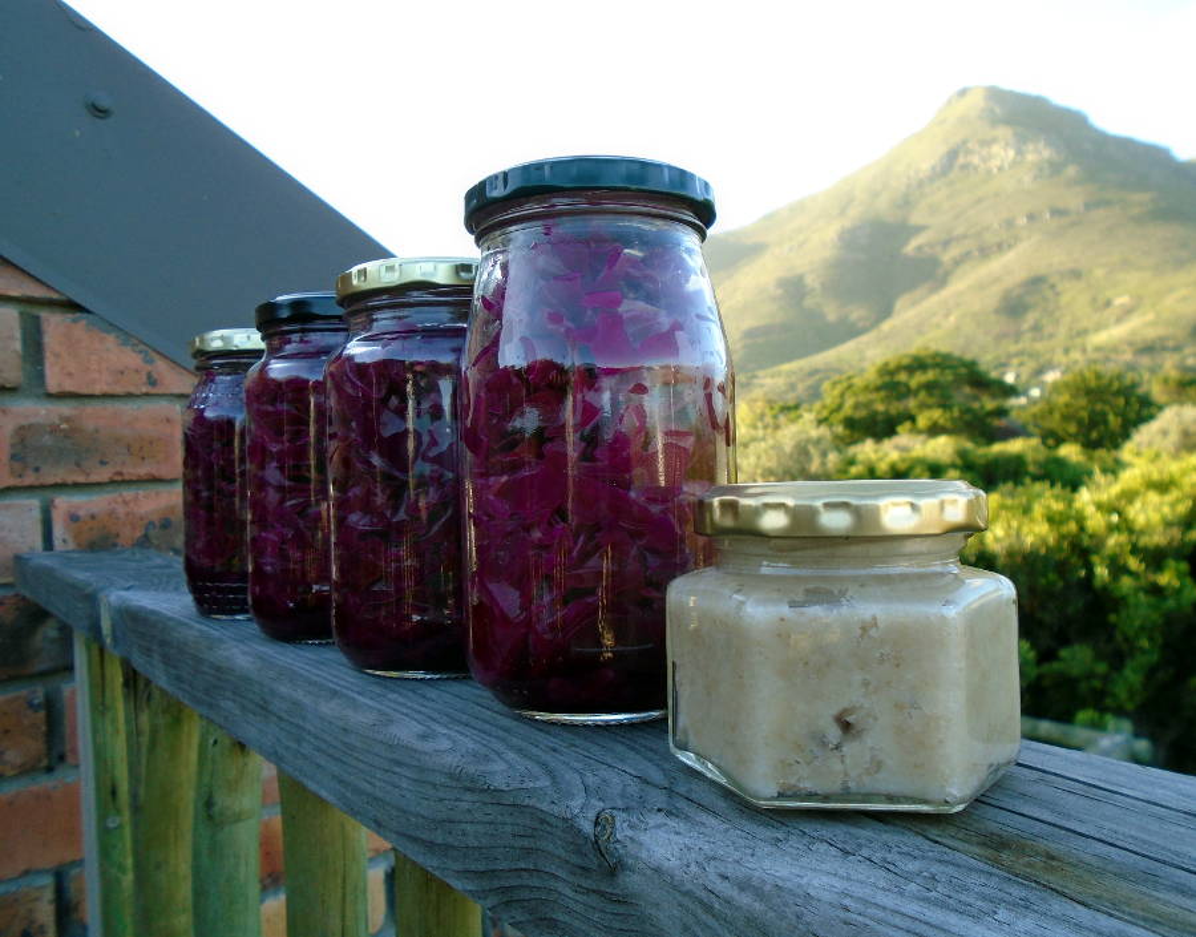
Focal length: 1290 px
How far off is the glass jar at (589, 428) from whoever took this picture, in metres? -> 0.324 metres.
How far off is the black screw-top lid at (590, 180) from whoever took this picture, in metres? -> 0.333 metres.
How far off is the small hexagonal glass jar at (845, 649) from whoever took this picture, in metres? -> 0.274 metres.
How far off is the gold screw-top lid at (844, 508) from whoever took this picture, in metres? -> 0.279 metres.
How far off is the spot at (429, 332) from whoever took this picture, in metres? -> 0.387 metres.
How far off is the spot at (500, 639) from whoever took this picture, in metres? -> 0.332 metres.
